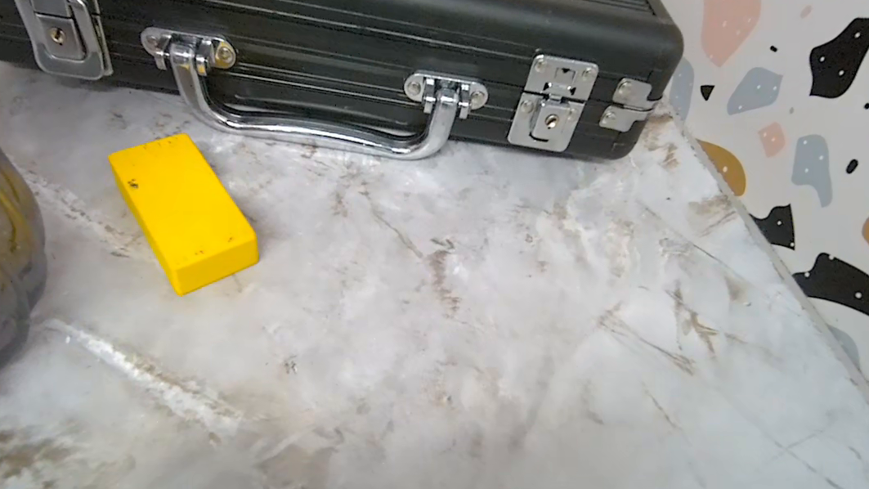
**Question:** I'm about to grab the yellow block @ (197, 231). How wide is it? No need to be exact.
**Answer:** 3cm

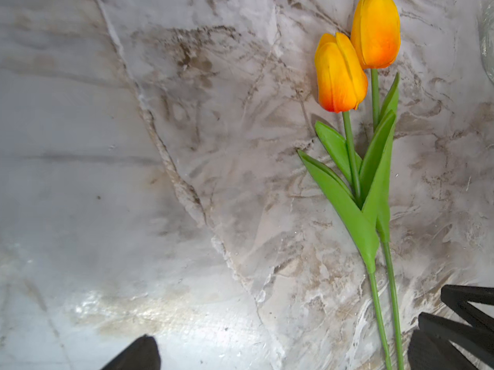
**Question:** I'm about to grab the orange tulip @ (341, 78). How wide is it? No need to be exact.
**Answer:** 3cm

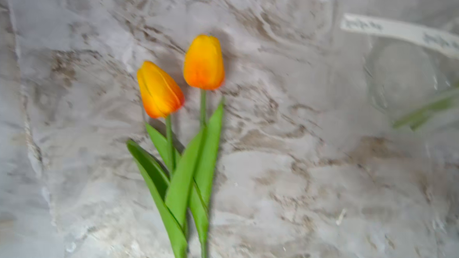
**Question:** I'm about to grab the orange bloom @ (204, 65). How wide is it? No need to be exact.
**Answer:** 3cm

